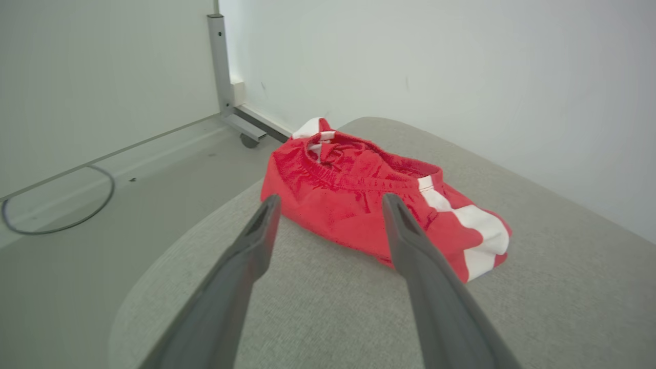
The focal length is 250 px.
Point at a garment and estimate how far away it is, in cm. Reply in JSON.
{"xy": [333, 173], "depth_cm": 28.4}
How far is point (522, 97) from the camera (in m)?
0.459
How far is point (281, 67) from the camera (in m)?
0.723
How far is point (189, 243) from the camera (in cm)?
23.5
